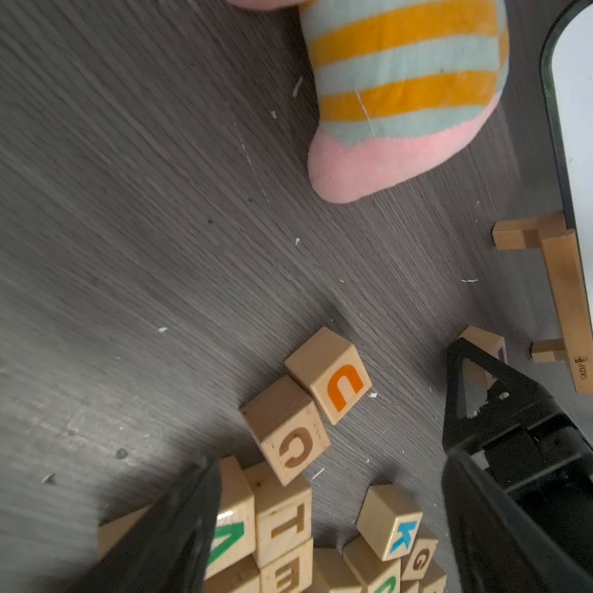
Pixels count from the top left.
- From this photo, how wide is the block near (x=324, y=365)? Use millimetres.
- around 39 millimetres
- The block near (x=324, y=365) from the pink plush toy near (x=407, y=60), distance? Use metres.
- around 0.120 metres
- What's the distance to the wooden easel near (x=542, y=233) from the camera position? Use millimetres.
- around 228 millimetres
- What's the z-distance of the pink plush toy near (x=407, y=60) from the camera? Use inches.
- around 4.1 inches
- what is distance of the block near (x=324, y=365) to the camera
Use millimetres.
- around 161 millimetres
